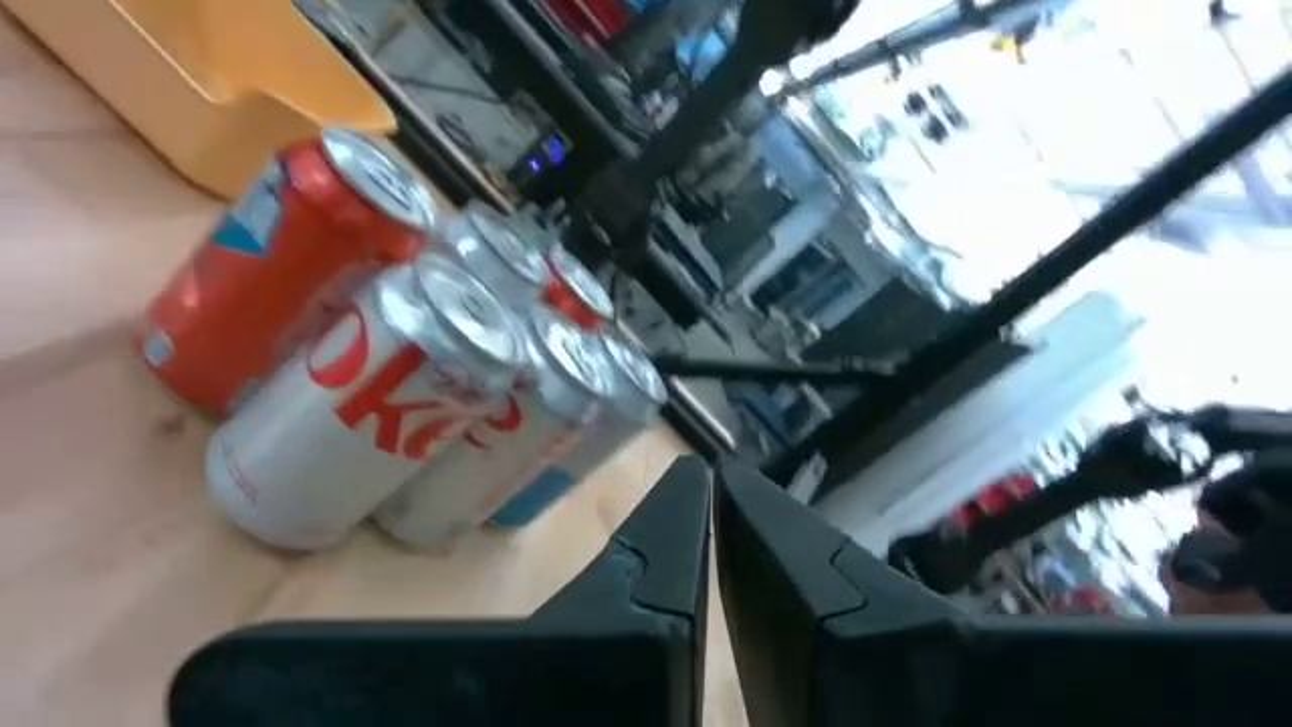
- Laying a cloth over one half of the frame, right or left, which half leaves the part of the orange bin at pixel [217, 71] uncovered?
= right
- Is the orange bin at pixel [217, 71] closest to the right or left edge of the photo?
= left
